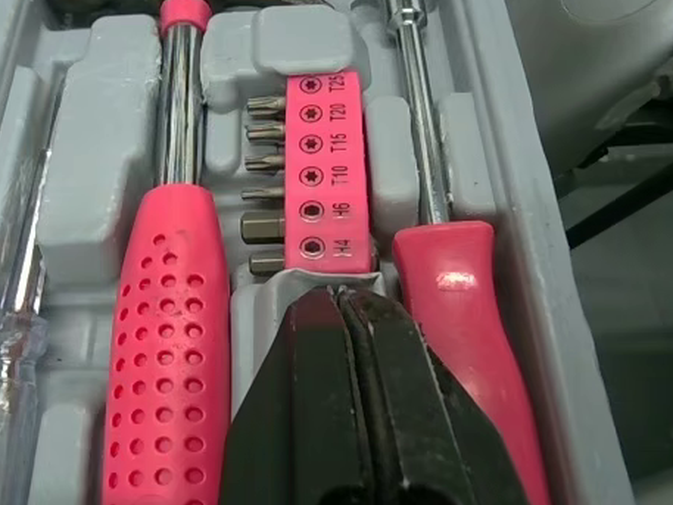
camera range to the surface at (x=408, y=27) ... 12.2 cm
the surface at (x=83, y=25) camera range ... 13.4 cm
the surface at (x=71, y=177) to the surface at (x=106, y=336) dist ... 3.0 cm
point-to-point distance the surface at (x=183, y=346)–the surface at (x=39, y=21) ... 8.8 cm
